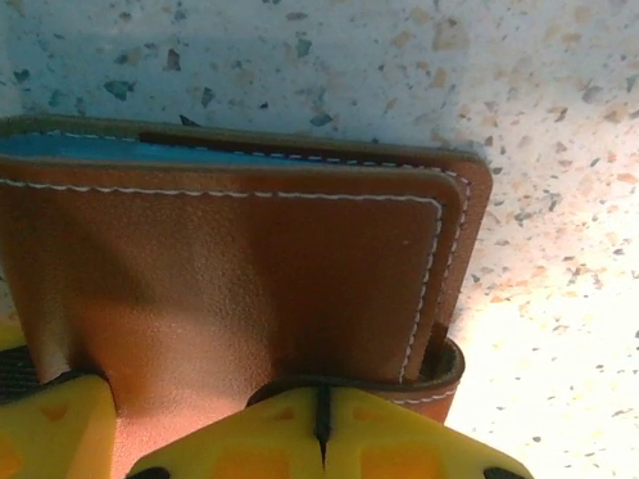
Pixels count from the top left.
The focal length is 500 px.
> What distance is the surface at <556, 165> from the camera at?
about 8.6 centimeters
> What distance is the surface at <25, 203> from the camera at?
about 6.9 centimeters
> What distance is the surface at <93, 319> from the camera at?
about 8.3 centimeters
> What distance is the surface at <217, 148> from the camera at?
about 8.0 centimeters
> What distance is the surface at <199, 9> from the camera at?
about 7.1 centimeters
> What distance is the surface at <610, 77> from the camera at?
about 7.7 centimeters
